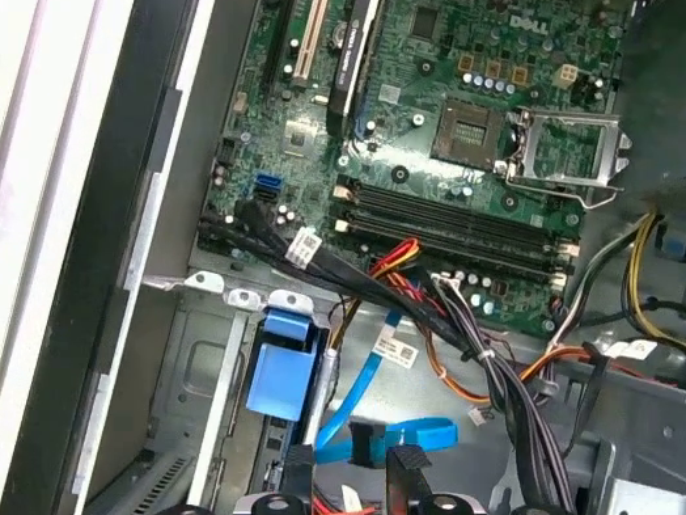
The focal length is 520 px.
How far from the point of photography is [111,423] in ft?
0.831

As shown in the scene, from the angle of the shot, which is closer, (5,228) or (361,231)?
(361,231)

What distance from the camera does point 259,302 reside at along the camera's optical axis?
0.649 feet

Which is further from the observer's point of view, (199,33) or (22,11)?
(22,11)

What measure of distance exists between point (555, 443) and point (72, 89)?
0.378 metres

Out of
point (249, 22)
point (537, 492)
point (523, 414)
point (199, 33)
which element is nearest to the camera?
point (199, 33)

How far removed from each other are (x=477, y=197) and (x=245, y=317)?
0.676 feet

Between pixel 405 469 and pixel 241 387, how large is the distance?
8.5cm

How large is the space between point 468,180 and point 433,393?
5.75 inches

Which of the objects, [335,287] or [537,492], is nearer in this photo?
[537,492]

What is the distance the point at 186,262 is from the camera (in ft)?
1.115

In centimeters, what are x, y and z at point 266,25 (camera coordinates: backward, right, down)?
(-34.9, -5.2, -15.6)

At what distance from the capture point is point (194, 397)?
0.345 metres

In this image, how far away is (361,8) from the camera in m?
0.282

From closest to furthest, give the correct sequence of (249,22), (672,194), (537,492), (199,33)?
(199,33) < (537,492) < (672,194) < (249,22)

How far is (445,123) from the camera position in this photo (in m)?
0.350

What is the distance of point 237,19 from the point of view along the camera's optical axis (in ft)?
1.037

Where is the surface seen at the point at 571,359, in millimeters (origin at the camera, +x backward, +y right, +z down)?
(-315, 137, 61)

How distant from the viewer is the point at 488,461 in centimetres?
35.5

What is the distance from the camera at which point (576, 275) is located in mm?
356

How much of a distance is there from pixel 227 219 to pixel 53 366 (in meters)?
0.165

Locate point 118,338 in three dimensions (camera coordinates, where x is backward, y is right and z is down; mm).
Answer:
(-185, -82, 30)

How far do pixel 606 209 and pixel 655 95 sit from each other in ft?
0.249
